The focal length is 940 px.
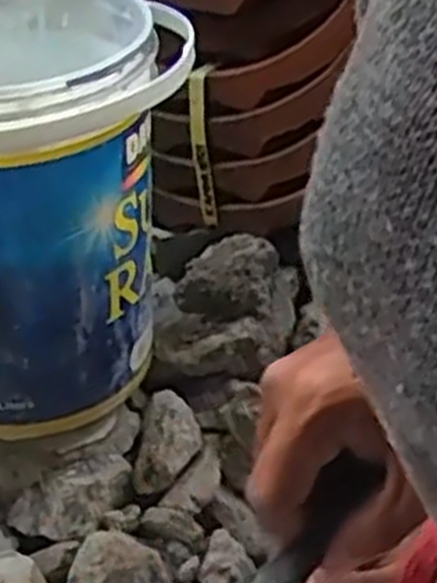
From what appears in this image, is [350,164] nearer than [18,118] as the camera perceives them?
Yes

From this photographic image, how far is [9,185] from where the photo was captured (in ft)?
1.416

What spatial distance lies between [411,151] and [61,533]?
0.427 metres

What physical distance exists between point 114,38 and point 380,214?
401 millimetres

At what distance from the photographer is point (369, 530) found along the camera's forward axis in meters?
0.382

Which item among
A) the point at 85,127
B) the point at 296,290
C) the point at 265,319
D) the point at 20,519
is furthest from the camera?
the point at 296,290

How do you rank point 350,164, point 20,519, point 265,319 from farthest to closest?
1. point 265,319
2. point 20,519
3. point 350,164

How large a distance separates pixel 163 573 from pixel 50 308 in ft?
0.523

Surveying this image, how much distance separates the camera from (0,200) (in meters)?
0.435

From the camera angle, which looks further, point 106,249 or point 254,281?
point 254,281

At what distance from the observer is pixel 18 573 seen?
0.469 m

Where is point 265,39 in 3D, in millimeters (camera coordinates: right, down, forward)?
(27, -151, 598)

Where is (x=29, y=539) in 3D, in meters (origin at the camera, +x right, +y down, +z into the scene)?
(-0.110, 0.145, 0.535)

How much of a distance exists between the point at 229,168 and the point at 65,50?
147 millimetres

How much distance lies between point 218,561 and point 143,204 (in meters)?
0.199

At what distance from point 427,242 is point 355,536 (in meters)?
0.257

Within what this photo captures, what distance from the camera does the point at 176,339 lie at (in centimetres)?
59.5

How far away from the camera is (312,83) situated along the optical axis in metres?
0.578

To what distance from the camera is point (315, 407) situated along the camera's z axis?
1.206 ft

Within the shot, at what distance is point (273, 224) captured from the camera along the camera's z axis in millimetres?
634

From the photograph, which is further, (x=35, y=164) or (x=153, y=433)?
(x=153, y=433)

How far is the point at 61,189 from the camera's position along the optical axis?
1.466 feet

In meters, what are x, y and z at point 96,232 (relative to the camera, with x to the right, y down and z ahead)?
(-0.061, -0.029, 0.472)
